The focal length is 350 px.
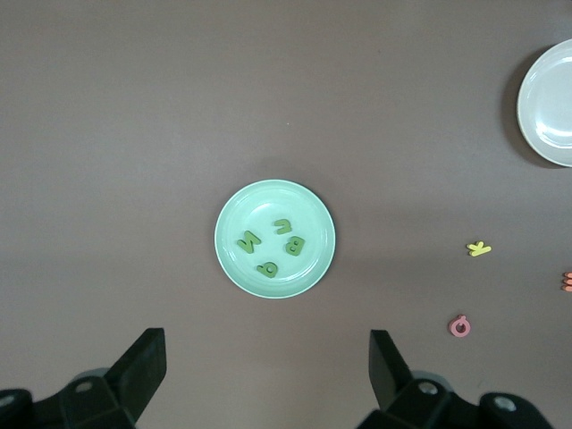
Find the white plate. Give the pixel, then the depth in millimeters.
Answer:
[550,102], 549 millimeters

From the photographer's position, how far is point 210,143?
0.584 m

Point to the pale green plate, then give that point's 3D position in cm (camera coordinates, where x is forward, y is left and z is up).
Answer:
[233, 269], at (58.9, 9.4, -8.7)

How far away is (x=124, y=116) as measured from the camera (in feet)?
1.916

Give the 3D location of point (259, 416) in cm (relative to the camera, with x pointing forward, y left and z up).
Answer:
(63.4, 5.4, -36.6)

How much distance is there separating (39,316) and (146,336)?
2.100 ft

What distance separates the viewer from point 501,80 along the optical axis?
22.06 inches

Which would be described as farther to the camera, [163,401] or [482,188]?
[163,401]

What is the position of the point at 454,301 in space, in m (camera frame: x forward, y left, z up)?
(0.601, -0.289, -0.146)

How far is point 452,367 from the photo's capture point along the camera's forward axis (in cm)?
61.4

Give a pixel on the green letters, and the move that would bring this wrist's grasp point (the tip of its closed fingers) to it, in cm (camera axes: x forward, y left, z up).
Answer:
(296, 244), offset (42.5, -2.3, 1.8)

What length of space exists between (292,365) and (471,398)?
328mm

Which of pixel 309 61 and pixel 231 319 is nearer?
pixel 309 61

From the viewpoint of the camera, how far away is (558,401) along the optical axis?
2.017 ft

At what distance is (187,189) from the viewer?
0.594m

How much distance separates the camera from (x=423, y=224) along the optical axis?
1.931 ft

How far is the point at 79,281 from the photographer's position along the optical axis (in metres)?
0.617

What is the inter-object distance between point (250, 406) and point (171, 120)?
52.9 centimetres

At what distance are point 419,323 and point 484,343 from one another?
12.2cm

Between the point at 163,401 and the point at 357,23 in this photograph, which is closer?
the point at 357,23
